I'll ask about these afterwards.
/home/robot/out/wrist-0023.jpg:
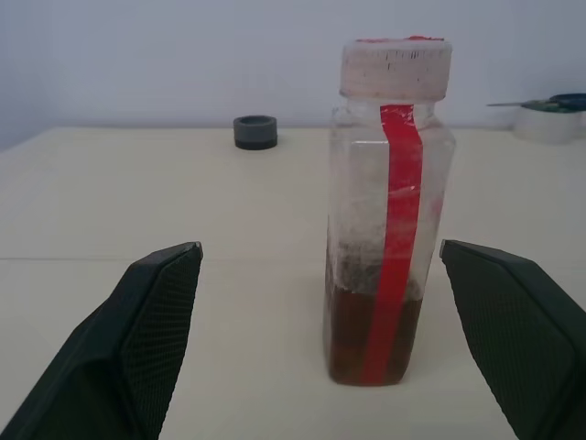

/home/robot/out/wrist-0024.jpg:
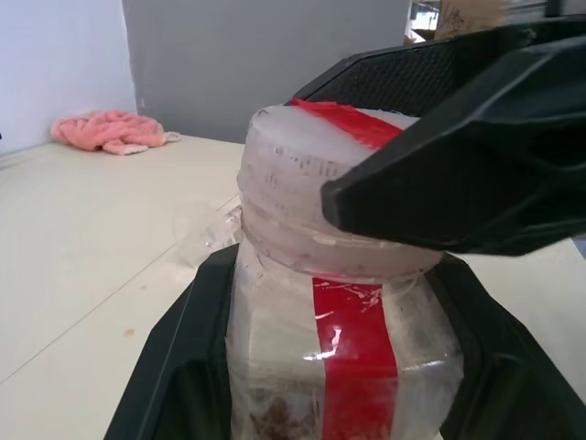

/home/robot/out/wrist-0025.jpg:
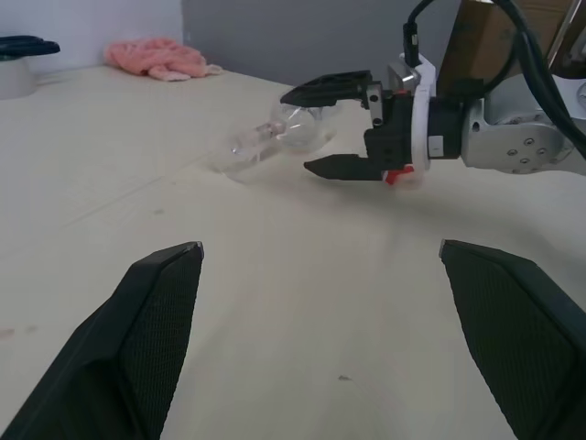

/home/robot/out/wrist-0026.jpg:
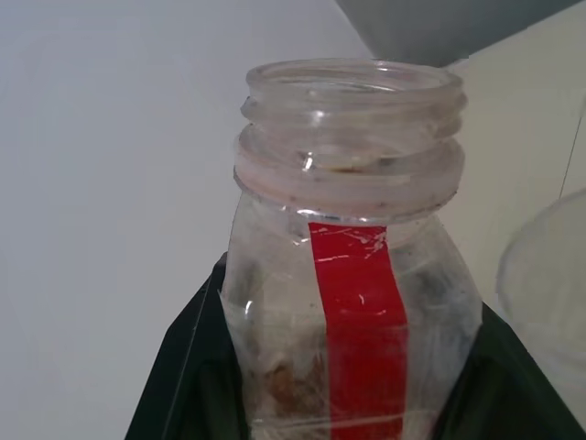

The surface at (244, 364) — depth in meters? 0.065
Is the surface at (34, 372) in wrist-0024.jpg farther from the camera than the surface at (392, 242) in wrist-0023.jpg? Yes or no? yes
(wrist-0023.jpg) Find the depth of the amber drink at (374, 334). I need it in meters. 0.166
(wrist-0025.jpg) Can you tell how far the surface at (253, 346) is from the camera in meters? 0.191
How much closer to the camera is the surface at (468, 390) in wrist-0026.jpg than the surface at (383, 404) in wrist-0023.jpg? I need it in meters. 0.111
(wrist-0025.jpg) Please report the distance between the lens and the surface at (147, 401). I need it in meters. 0.066
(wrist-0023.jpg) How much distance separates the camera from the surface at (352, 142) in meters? 0.132
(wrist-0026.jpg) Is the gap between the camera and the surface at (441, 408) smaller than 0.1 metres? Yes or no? yes
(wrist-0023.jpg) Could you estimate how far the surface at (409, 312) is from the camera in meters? 0.161
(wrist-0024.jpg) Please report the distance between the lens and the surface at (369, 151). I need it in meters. 0.057
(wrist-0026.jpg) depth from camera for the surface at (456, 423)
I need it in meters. 0.065
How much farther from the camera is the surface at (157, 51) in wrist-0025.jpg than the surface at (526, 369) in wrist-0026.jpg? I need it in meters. 0.589
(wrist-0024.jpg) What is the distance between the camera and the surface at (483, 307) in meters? 0.064
